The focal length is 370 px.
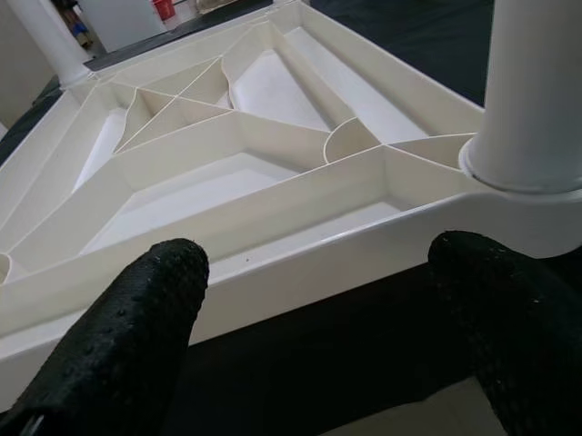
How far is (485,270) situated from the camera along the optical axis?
76 mm

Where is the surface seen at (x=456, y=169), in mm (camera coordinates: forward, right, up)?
(148, 65, 19)

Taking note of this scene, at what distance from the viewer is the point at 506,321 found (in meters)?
0.070

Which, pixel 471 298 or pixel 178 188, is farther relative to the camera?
pixel 178 188

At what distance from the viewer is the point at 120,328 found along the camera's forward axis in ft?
0.204

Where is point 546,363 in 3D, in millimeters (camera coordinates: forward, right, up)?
(61, 42, -24)

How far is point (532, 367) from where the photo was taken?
6.4 cm

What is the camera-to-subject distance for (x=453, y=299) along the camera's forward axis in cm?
8.9

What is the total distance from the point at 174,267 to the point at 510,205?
0.340 feet

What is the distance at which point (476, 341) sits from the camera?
79mm

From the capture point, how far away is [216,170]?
0.762 feet

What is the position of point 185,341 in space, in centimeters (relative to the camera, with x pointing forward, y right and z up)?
(8.2, -2.4, -2.8)

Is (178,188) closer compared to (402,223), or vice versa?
(402,223)

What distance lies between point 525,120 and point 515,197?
25 mm

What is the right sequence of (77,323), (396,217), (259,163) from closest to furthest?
(77,323) → (396,217) → (259,163)

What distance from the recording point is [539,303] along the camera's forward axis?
64 millimetres

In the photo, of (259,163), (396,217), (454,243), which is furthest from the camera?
(259,163)

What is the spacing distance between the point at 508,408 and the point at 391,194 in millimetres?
106

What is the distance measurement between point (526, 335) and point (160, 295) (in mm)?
69

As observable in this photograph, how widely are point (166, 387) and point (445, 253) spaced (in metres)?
0.070

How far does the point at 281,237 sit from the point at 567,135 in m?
0.109

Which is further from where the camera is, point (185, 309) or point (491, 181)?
point (491, 181)

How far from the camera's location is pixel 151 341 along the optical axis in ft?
0.218
